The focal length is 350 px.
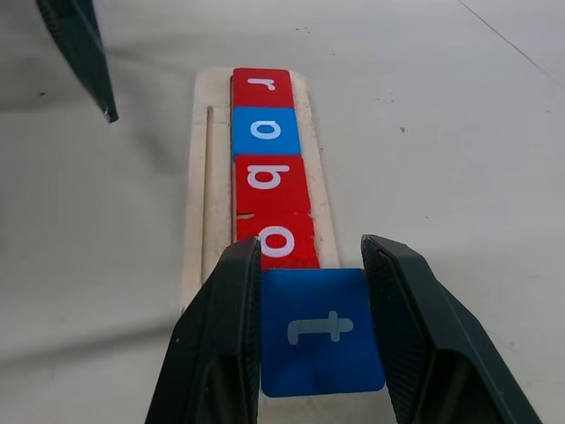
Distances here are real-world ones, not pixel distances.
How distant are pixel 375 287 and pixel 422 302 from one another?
0.92 inches

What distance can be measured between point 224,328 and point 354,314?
43 mm

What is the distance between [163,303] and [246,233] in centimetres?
4.1

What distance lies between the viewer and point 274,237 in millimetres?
139

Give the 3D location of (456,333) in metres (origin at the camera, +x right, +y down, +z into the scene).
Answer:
(0.032, 0.021, 0.061)

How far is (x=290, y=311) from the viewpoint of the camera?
92mm

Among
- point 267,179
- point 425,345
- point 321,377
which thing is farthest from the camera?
point 267,179

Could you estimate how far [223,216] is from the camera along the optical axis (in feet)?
0.51

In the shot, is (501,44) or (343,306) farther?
(501,44)

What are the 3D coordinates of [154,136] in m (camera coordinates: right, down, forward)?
(-0.063, -0.039, 0.177)

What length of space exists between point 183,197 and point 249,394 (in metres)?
0.11

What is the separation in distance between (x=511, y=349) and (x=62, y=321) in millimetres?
171

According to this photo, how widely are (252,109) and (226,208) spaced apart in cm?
5.7

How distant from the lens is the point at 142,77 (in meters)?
0.20

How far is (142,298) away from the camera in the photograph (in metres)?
0.13

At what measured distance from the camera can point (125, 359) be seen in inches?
4.73

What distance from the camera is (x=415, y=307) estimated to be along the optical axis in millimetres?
65

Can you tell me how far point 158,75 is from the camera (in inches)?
7.93

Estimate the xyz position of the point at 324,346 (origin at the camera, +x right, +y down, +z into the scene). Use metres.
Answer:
(0.012, 0.035, 0.091)

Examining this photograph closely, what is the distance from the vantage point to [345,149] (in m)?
0.19

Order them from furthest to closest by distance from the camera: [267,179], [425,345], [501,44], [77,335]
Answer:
[501,44] > [267,179] > [77,335] > [425,345]

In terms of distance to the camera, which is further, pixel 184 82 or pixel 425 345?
pixel 184 82

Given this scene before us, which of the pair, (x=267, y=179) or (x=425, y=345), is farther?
(x=267, y=179)
